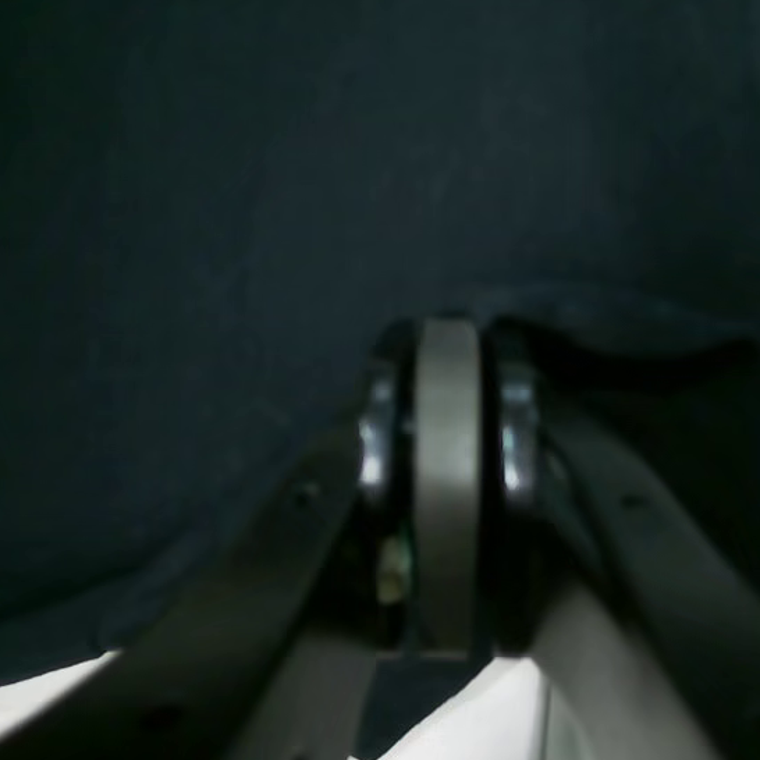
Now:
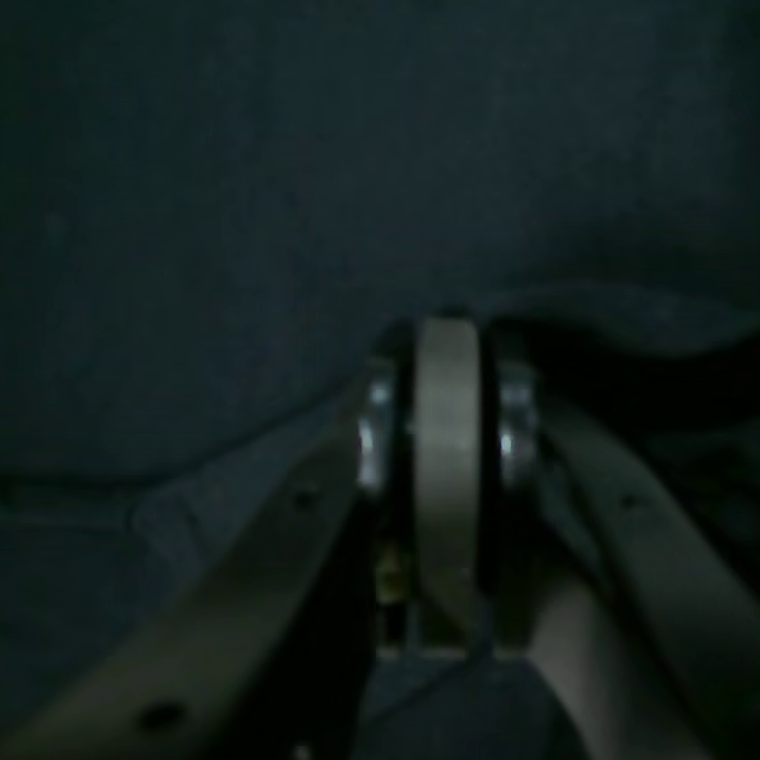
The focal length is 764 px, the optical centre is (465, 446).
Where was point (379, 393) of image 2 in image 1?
on the gripper
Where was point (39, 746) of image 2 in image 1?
on the gripper
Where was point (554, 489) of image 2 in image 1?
on the gripper
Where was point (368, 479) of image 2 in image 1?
on the gripper
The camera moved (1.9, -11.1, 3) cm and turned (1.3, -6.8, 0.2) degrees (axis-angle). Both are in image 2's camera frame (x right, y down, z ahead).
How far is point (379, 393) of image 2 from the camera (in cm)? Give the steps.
Same point in image 1: it moves with the camera, so can't triangulate
Depth by eye ≈ 9.8 cm
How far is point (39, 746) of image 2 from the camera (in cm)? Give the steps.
Same point in image 1: it moves with the camera, so can't triangulate
Depth by eye ≈ 5.4 cm
